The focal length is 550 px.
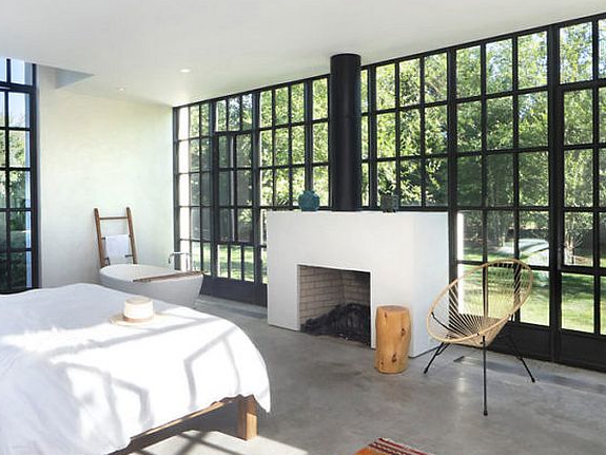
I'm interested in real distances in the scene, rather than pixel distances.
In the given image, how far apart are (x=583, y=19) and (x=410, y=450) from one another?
3398mm

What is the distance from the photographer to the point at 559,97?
431 centimetres

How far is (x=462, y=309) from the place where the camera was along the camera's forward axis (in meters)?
4.92

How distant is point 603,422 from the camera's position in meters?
3.25

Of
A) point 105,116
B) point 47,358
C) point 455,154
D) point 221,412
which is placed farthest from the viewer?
point 105,116

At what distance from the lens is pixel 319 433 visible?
10.2 feet

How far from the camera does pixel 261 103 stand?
6729 mm

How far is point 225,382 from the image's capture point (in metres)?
2.86

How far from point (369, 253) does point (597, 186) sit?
6.06ft

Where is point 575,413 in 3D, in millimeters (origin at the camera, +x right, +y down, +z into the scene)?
(1666, 1128, 3391)

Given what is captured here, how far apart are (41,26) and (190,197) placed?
11.9ft

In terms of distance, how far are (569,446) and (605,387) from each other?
1112mm

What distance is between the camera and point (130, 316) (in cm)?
300

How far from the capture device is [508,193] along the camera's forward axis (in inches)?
181

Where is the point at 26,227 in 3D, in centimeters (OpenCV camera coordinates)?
(-323, -1, 644)

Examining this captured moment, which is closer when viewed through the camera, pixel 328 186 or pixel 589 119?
pixel 589 119

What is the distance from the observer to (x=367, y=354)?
4.72 meters

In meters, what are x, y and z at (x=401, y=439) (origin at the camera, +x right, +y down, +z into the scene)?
(0.54, 1.16, 3.05)

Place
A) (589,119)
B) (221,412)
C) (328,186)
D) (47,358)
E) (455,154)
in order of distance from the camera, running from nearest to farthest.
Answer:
(47,358), (221,412), (589,119), (455,154), (328,186)

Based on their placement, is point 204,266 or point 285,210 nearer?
point 285,210

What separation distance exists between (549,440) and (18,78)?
634cm

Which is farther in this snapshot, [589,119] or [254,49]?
[254,49]

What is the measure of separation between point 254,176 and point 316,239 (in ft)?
6.21
